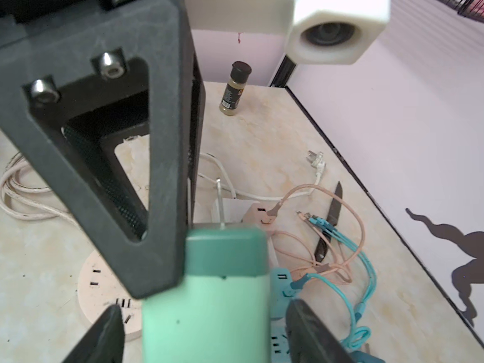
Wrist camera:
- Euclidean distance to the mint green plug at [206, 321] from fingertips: 1.5 cm.
